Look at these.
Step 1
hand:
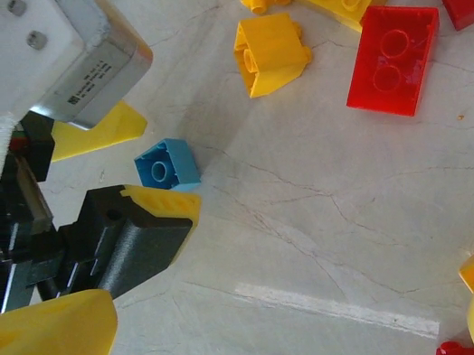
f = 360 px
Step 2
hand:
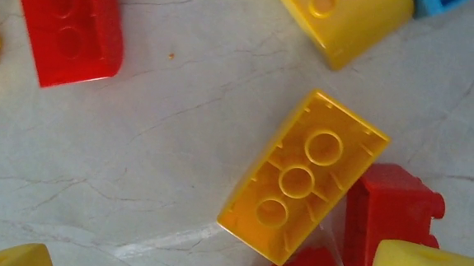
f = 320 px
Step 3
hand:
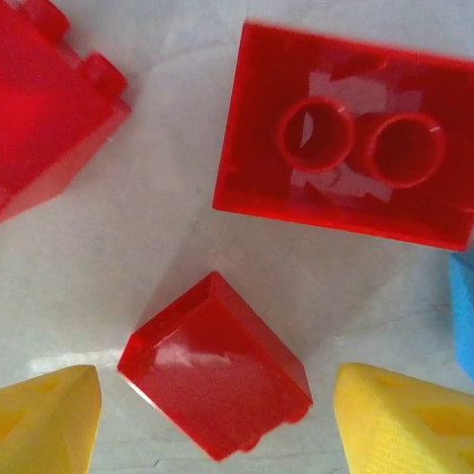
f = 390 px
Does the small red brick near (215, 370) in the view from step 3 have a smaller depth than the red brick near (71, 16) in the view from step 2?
yes
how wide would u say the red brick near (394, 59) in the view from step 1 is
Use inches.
1.3
